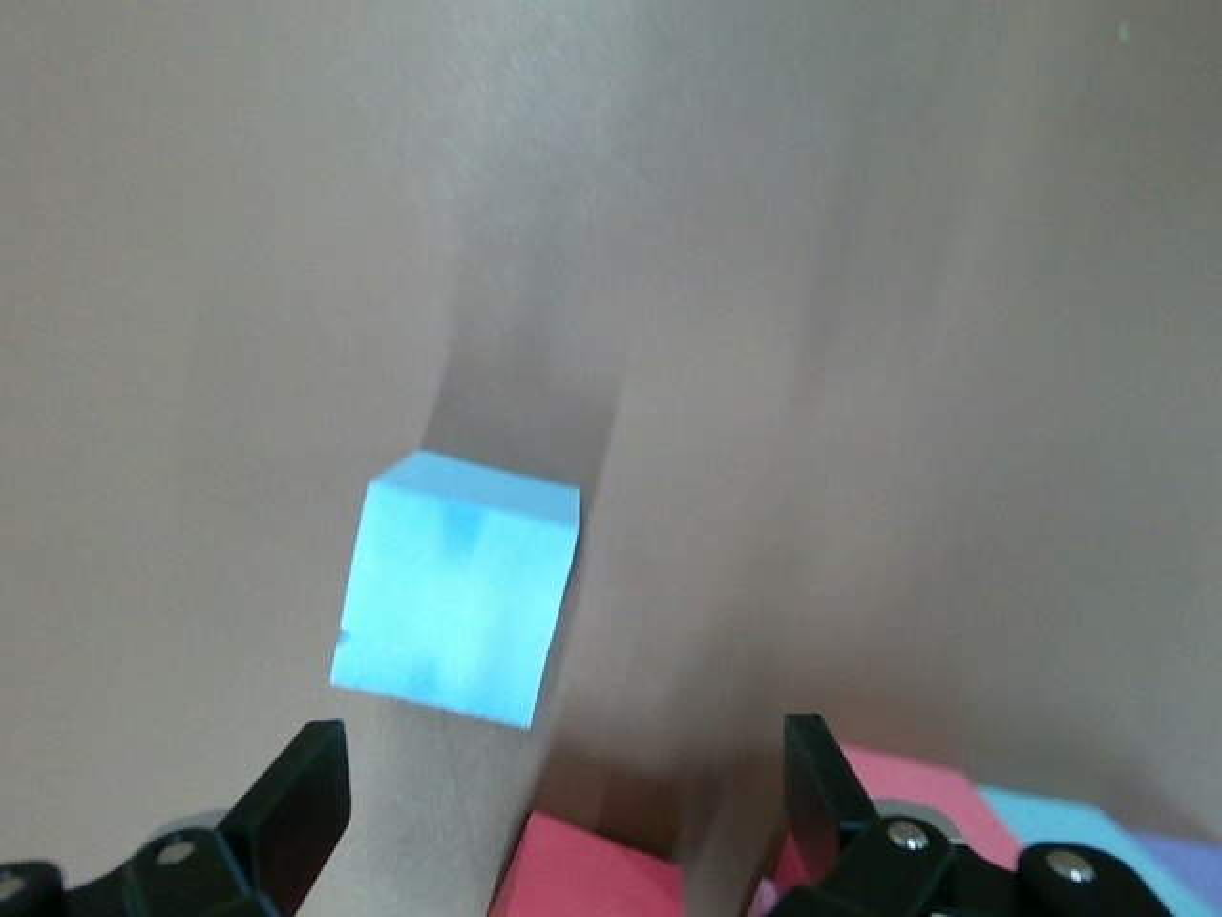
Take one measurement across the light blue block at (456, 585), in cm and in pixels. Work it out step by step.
Physical size ≈ 5.9 cm
Opposite edges: (353, 562), (558, 608)
Apparent size = √((558 − 353)² + (608 − 562)²) = 210 px
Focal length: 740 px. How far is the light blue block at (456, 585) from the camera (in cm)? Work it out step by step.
Distance = focal length × physical size ÷ apparent size = 740 × 5.9 ÷ 210 = 20.8 cm
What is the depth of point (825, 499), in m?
0.266
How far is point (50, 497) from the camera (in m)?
0.256
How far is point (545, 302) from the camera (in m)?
0.252
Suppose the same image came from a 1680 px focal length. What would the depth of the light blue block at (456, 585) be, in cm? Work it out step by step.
Distance = focal length × physical size ÷ apparent size = 1680 × 5.9 ÷ 210 = 47.2 cm
